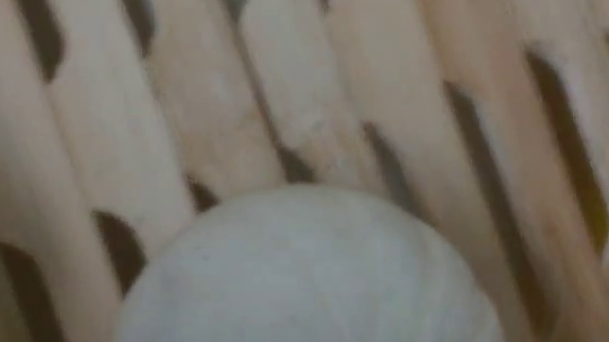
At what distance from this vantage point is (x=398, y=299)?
113 mm

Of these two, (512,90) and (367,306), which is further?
(512,90)

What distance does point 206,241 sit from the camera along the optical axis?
0.389 ft

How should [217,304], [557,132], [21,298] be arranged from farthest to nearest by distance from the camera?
[557,132], [21,298], [217,304]

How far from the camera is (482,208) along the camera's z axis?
157 mm

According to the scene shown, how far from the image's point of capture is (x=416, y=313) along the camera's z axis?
0.372 feet

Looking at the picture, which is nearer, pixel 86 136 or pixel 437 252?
pixel 437 252

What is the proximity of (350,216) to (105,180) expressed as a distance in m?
0.04

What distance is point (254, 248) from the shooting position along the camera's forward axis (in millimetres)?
115

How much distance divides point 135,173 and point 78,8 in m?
0.03

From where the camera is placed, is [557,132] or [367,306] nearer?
[367,306]

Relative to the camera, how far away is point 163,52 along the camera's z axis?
14.9 cm

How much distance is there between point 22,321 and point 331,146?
0.174 feet

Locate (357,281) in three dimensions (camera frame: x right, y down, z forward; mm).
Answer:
(6, 13, 113)

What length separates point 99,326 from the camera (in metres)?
0.14

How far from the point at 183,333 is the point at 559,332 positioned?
0.227ft

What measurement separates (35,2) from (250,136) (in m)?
0.04

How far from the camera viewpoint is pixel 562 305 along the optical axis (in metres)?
0.15

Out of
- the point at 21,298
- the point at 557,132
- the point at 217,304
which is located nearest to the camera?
the point at 217,304

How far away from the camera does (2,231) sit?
0.14 m

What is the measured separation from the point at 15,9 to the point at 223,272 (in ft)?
0.19

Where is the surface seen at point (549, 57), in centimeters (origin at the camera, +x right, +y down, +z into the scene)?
(4.1, -1.9, 16.3)

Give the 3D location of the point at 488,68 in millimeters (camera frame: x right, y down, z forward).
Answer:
(30, -17, 160)
